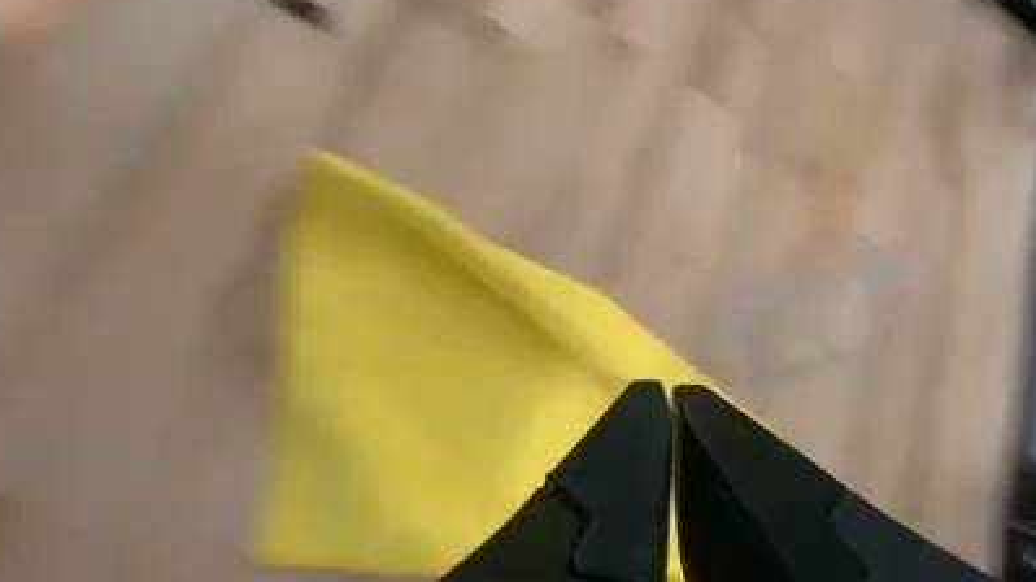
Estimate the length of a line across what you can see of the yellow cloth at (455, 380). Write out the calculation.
True size ≈ 15.8 cm
Opposite edges: (361, 569), (518, 255)
Size in pixels = √((518 − 361)² + (569 − 255)²) = 351 px
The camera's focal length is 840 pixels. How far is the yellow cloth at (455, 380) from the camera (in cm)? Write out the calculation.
Distance from the camera = focal length × true size ÷ size in pixels = 840 × 15.8 ÷ 351 = 37.8 cm
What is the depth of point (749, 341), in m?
0.494
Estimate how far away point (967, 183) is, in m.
0.630
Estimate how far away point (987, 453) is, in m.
0.559
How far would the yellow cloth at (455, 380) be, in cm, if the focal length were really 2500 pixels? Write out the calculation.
Distance from the camera = focal length × true size ÷ size in pixels = 2500 × 15.8 ÷ 351 = 112.5 cm
